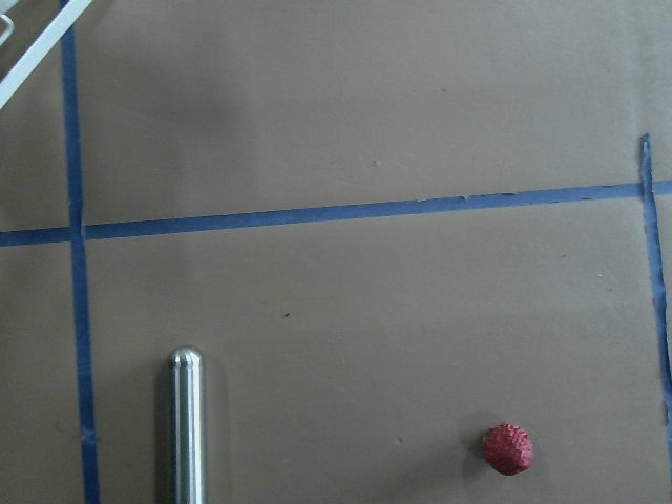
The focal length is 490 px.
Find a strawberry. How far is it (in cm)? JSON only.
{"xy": [507, 443], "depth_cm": 31.1}
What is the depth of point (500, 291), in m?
0.340
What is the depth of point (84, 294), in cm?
32.5
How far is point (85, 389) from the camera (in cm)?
32.2
